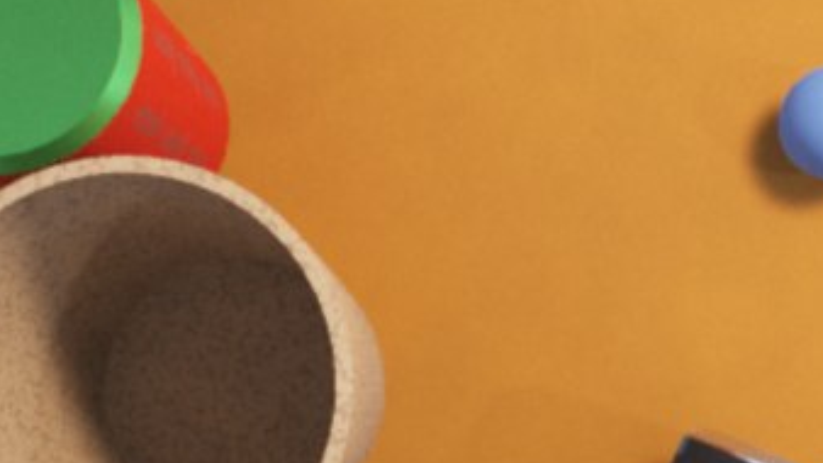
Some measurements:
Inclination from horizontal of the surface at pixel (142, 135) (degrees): 90°
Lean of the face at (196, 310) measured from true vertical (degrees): 90°
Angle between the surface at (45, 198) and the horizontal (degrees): 87°
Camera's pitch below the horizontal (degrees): 81°
